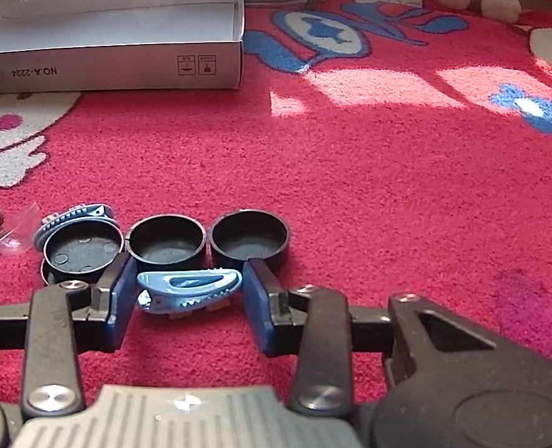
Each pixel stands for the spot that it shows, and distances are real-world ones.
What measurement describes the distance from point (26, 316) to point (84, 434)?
0.138 ft

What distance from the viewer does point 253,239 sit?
197mm

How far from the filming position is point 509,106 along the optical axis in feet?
1.028

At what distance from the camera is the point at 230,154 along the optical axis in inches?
10.01

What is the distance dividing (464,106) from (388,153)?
0.314ft

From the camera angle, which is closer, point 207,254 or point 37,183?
point 207,254

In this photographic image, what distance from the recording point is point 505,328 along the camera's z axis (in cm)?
16.7

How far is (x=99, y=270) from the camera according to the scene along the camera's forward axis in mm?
166

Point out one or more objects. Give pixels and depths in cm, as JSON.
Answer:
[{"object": "blue hair clip", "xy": [188, 286], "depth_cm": 16.6}, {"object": "bed blanket", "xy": [381, 181], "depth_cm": 23.7}]

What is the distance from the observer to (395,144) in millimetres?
264

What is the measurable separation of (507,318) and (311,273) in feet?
0.280

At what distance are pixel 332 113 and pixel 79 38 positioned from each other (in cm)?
26.5

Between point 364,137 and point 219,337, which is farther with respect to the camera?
point 364,137

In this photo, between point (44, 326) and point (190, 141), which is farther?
point (190, 141)

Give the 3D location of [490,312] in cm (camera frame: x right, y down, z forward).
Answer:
(8.8, 3.8, 17.3)

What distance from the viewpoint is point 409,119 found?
285 mm

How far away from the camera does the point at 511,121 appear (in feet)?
0.961

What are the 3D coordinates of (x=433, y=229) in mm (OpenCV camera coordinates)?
(74, 4, 210)
